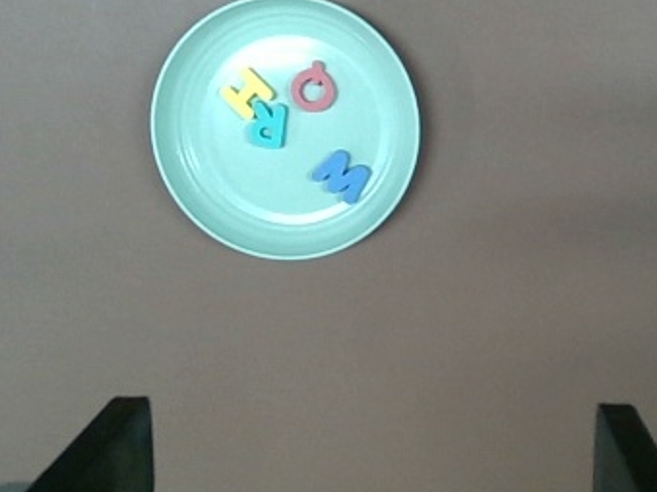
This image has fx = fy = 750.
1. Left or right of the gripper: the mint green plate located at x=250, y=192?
left
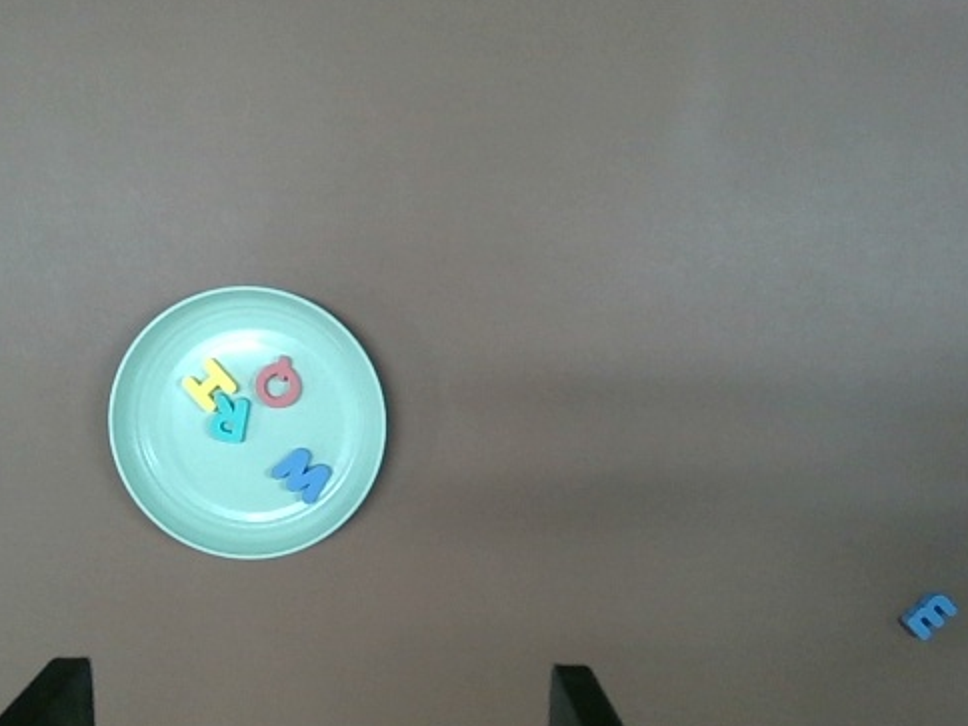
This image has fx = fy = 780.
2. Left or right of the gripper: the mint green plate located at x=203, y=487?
left
